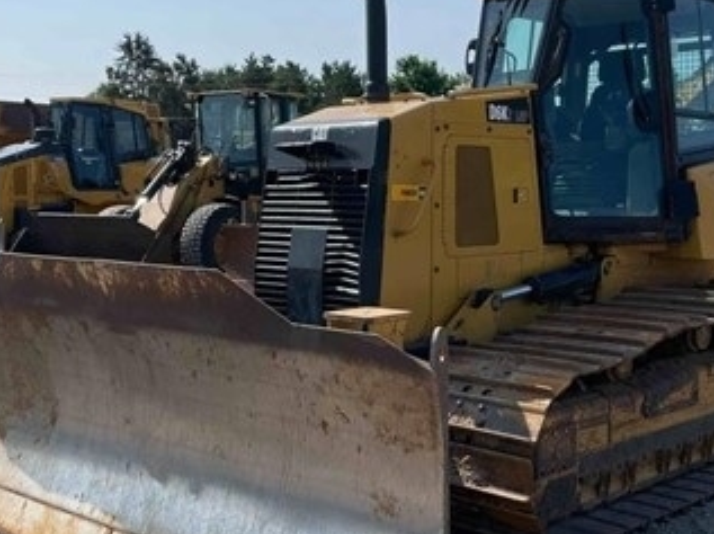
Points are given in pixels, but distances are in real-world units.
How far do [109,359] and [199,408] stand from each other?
58 centimetres

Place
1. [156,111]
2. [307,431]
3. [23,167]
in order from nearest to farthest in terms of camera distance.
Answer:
[307,431], [23,167], [156,111]

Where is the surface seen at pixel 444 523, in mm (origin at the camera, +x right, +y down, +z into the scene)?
(279, 814, 3681)

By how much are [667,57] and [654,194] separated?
0.72m

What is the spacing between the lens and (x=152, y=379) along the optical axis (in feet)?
15.8

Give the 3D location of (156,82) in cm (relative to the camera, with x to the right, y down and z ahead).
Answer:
(-1039, -960, 6120)

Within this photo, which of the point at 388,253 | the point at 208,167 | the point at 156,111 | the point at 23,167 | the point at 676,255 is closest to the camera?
the point at 388,253

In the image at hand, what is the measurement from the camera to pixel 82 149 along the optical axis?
18383mm

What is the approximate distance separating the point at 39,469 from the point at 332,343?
1.91 m

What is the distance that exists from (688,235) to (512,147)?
1240 mm

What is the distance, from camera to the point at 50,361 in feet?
17.3

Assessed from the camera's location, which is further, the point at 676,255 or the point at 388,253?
the point at 676,255

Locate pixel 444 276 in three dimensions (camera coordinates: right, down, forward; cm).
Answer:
(40, 4, 534)

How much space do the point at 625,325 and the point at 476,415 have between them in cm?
118

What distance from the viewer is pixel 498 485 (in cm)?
449

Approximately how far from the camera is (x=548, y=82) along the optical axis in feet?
19.0

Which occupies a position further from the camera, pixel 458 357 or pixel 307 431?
pixel 458 357

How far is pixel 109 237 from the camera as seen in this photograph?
681 cm

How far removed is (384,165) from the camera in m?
5.08

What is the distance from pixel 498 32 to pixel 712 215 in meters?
1.50

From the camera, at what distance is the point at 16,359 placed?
17.9 ft

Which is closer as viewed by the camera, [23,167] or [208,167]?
[208,167]

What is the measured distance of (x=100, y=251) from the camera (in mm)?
6778
